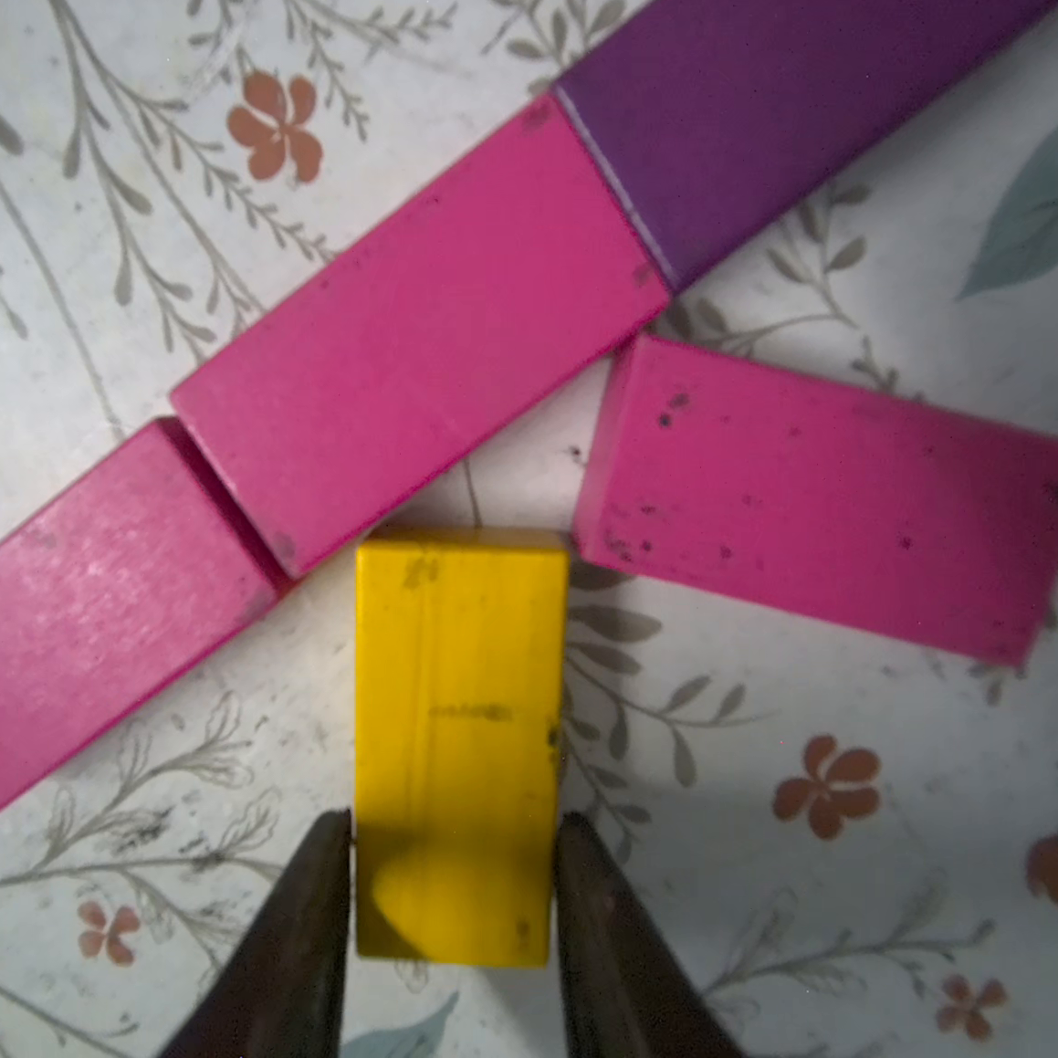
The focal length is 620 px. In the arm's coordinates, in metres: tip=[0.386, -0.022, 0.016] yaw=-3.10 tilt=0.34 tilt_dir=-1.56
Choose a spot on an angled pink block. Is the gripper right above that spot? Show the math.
Angled pink block: pixel (833, 494)
Going straight down, the gripper lands at: (462, 850)
Offset right in the image ≈ 0.048 m
Offset up in the image ≈ 0.053 m
Image right, in the arm's axes = (cos(yaw), sin(yaw)) = (cos(-3.10), sin(-3.10)) = (-0.999, -0.042)
Image up, in the arm's axes = (-sin(yaw), cos(yaw)) = (0.042, -0.999)
Move = offset right * image right + offset up * image up = 0.048 * (-0.999, -0.042) + 0.053 * (0.042, -0.999) = (-0.046, -0.055) m
Goal = tip + move = (0.386, -0.022) + (-0.046, -0.055) = (0.340, -0.077) m
Length of the move = sqrt((-0.046)^2 + (-0.055)^2) = 0.072 m
Lined up (within 0.02 m)? 0.072 >= 0.02, so no
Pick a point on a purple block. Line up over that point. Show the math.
Purple block: pixel (795, 97)
Going straight down, the gripper lands at: (462, 850)
Offset right in the image ≈ 0.039 m
Offset up in the image ≈ 0.097 m
Image right, in the arm's axes = (cos(yaw), sin(yaw)) = (cos(-3.10), sin(-3.10)) = (-0.999, -0.042)
Image up, in the arm's axes = (-sin(yaw), cos(yaw)) = (0.042, -0.999)
Move = offset right * image right + offset up * image up = 0.039 * (-0.999, -0.042) + 0.097 * (0.042, -0.999) = (-0.035, -0.099) m
Goal = tip + move = (0.386, -0.022) + (-0.035, -0.099) = (0.351, -0.121) m
Length of the move = sqrt((-0.035)^2 + (-0.099)^2) = 0.105 m
Lined up already (within 0.02 m)? 0.105 >= 0.02, so no
